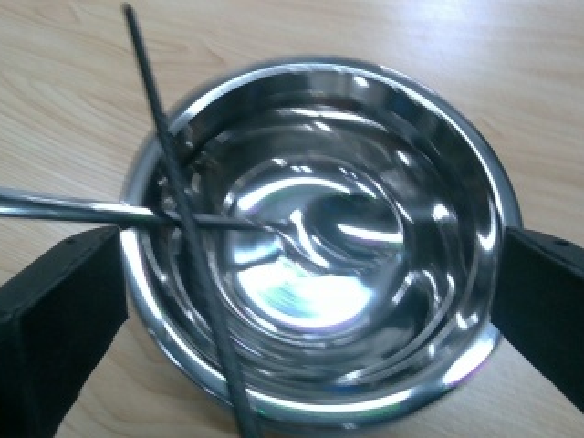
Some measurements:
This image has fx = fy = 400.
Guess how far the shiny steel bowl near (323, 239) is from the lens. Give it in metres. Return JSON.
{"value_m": 0.167}
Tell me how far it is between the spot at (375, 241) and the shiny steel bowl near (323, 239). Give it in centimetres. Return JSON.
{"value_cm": 2.1}
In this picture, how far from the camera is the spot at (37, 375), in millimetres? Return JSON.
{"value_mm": 58}
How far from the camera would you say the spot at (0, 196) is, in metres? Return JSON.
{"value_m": 0.107}
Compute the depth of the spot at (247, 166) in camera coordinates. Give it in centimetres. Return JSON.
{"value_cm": 17.6}
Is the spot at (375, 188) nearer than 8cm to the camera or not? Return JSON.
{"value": false}
